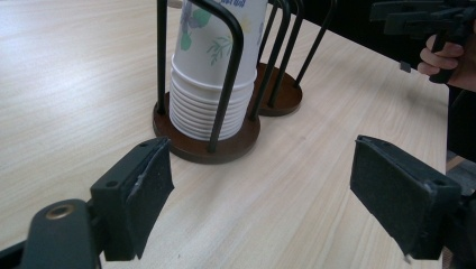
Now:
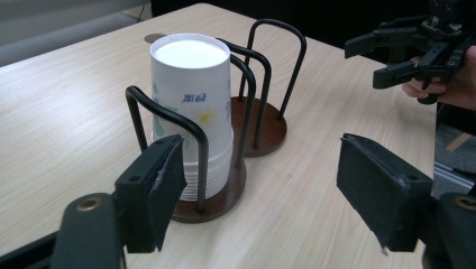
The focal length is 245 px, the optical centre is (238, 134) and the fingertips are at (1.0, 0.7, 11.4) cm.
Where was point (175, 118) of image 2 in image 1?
[218, 8]
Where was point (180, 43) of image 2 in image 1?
out of view
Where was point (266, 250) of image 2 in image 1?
[276, 199]
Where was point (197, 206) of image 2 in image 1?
[208, 146]
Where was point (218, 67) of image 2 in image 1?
out of view
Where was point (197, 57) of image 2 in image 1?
out of view
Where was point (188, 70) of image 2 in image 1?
out of view
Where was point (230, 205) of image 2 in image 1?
[241, 153]
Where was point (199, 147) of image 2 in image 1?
[230, 60]
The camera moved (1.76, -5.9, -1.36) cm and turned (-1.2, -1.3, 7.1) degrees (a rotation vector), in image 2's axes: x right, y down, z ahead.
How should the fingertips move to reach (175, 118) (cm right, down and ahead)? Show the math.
In image 1: (218, 8)
Lens distortion: small
Corrected for the turn = (218, 8) rotated by (1.2, 1.3, -7.1) degrees = (208, 5)
Shift in y = 5 − 118 = -113 px
Pixels from centre = 5 − 134 = -129 px
Depth = (focal length × move down − pixels from centre × move ahead) / shift = (245 × (-5.9) − (-129) × (-1.36)) / (-113) = (-1445.5 − 175.44) / (-113) = -1620.94 / (-113) = 14.3 cm
Right of the camera = (x − centre x) × depth / focal length = (175 − 238) × 14.3 / 245 = -3.7 cm
Down from the camera = (y − centre y) × depth / focal length = (118 − 134) × 14.3 / 245 = -0.9 cm
Offset = (right, down, depth) − fingertips = (-3.7, -0.9, 14.3) − (1.0, 0.7, 11.4) = (-4.7, -1.6, 2.9) cm
Between the fingers? no
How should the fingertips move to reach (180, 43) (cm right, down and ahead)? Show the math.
In image 1: out of view, so can't triangulate
Depth by eye ≈ 17.4 cm
Right of the camera ≈ -4.2 cm
Down from the camera ≈ -6.6 cm
Offset = (right, down, depth) − fingertips = (-4.2, -6.6, 17.4) − (1.0, 0.7, 11.4) = (-5.2, -7.3, 6.0) cm
Between the fingers? no
